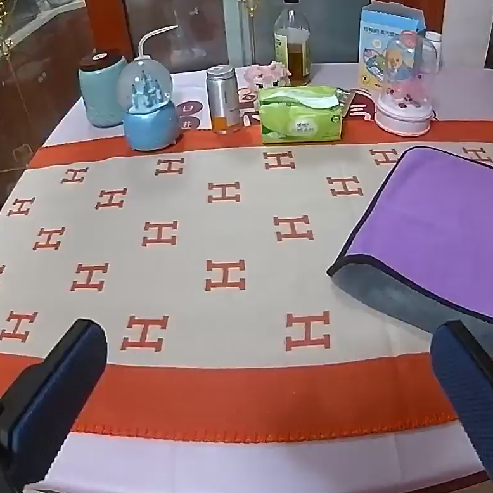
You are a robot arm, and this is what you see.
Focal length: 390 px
To correct an aim that landed on the pink dome toy when the teal cup was the target, which way in the image should it move, right or left?
=> left
Does the green tissue pack sit sideways between the teal cup and the image's left edge?
=> no
If you rotated the image a half turn, which side of the pink dome toy would the blue snow globe be on, left or right?
=> right
If the blue snow globe were slid straight up to the top edge of the photo, would it still be in the left half?
=> yes
